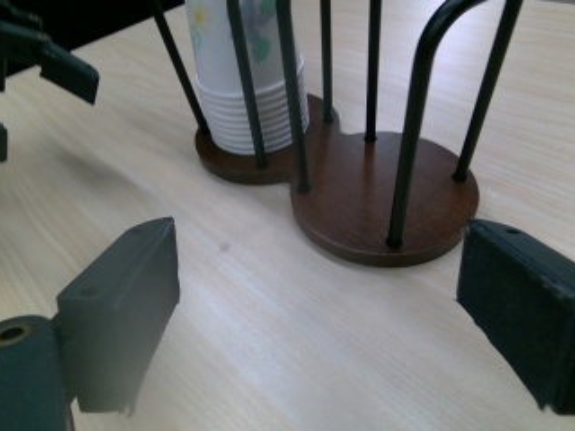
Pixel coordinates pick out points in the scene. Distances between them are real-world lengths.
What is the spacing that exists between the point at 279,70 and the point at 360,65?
0.519ft

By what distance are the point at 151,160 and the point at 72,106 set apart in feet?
0.47

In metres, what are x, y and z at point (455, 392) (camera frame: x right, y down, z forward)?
(0.067, 0.071, 0.156)

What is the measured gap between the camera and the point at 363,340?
0.578ft

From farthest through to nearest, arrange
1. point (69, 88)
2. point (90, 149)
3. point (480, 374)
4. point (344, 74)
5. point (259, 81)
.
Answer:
point (344, 74) → point (90, 149) → point (69, 88) → point (259, 81) → point (480, 374)

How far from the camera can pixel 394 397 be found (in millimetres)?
158

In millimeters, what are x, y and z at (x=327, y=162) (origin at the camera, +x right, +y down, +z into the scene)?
(26, -34, 250)

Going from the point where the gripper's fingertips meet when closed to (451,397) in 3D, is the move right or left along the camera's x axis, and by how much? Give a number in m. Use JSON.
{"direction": "right", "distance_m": 0.058}

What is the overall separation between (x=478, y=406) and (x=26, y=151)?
1.191ft

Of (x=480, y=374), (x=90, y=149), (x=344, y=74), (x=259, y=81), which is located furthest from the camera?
(x=344, y=74)

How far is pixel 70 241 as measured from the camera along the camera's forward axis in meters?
0.24

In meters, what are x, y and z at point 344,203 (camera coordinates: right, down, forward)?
(0.032, -0.007, 0.223)

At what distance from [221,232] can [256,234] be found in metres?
0.02

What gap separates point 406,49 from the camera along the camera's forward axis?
1.227ft

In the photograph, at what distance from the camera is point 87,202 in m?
0.27

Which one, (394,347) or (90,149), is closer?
(394,347)

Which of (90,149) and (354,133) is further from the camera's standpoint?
(90,149)

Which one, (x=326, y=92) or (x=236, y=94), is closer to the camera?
(x=236, y=94)

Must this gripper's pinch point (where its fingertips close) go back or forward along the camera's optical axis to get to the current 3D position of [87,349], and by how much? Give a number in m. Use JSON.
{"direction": "back", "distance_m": 0.047}

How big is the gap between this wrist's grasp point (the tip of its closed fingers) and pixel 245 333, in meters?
0.09

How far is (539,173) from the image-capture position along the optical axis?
238 millimetres

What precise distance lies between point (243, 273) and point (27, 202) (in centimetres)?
17.9

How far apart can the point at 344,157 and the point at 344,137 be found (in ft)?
0.07

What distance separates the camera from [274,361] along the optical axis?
17.4 centimetres

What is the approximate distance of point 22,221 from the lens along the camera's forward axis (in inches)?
10.23

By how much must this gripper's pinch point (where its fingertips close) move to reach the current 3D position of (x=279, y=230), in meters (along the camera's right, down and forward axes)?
(-0.012, 0.003, 0.116)

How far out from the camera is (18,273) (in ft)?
0.75
